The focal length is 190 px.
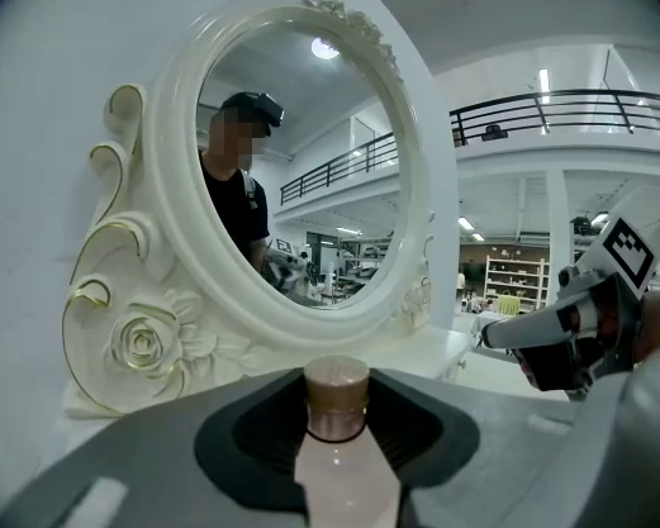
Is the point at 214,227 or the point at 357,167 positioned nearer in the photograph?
the point at 214,227

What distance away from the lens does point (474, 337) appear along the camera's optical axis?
240.0 centimetres

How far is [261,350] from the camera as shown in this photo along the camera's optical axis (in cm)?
19.8

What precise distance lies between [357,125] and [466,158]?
119.72 inches

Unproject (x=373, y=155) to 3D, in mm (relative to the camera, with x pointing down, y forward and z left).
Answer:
(-2532, 4069, -988)

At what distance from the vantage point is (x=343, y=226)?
4.888 meters

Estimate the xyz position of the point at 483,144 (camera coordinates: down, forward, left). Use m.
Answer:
(-1.628, 1.937, -2.042)

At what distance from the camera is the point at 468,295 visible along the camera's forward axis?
4.498 m

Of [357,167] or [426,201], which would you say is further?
[357,167]

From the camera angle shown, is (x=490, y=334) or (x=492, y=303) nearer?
(x=490, y=334)

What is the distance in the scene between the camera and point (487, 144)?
6.240 ft

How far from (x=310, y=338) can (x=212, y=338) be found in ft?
0.376

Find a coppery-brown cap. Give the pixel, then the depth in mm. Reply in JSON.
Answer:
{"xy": [337, 391], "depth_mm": 77}

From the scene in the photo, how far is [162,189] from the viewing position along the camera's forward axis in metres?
0.123

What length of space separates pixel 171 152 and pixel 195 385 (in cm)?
21.8

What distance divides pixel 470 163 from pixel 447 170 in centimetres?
223.9

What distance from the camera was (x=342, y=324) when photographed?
265mm

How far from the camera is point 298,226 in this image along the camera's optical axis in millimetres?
5269
